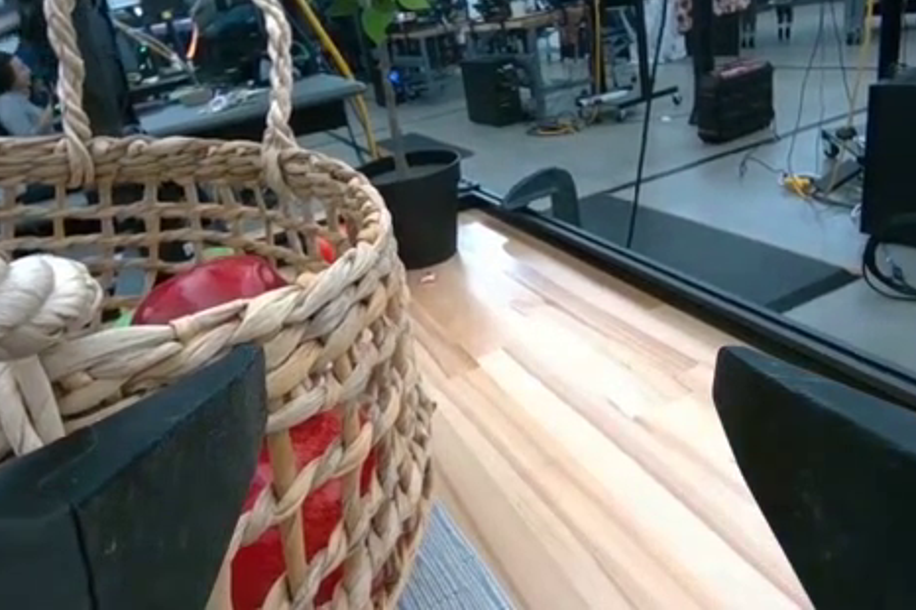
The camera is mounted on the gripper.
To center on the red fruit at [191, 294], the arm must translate left.
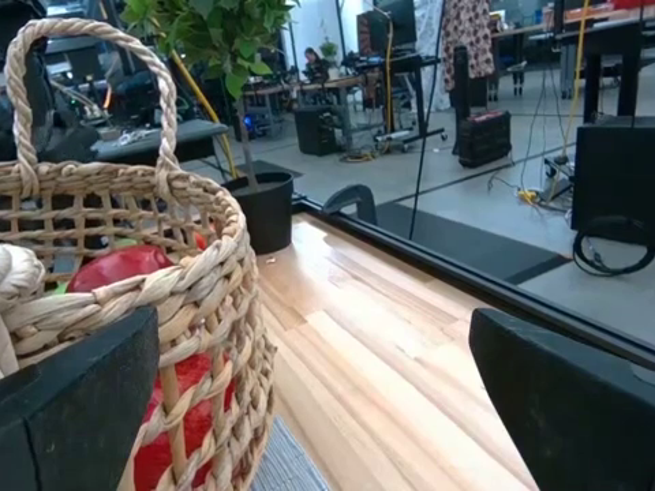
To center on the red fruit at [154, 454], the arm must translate left.
